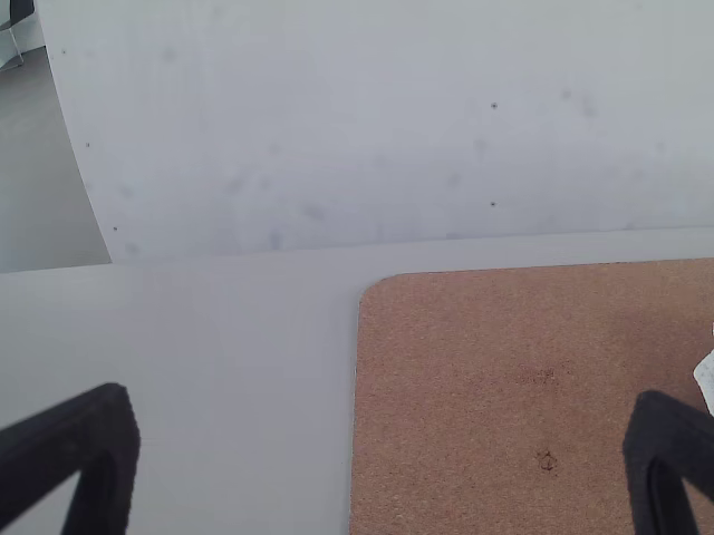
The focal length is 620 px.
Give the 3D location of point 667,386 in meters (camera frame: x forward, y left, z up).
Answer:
(0.387, -0.200, -0.076)

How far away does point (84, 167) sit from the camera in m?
0.77

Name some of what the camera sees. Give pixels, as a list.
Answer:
- towel [705, 380]

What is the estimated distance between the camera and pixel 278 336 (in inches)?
18.09

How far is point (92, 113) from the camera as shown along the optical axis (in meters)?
0.71

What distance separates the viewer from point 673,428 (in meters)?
0.08

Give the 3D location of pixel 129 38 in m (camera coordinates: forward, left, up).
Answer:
(0.652, 0.318, 0.301)

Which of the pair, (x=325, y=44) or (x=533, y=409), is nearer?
(x=533, y=409)

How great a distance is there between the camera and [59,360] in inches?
17.78

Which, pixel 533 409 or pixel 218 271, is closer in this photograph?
pixel 533 409

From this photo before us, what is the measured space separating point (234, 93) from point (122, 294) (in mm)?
322

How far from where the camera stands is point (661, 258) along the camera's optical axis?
1.636 ft

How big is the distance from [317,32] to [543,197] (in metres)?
0.38

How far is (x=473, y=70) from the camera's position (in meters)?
0.70

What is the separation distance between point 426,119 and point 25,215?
158.8cm

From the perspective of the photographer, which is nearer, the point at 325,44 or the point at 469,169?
the point at 325,44

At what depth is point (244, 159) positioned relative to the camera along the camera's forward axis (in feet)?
2.54

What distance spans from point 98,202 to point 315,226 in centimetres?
32.7
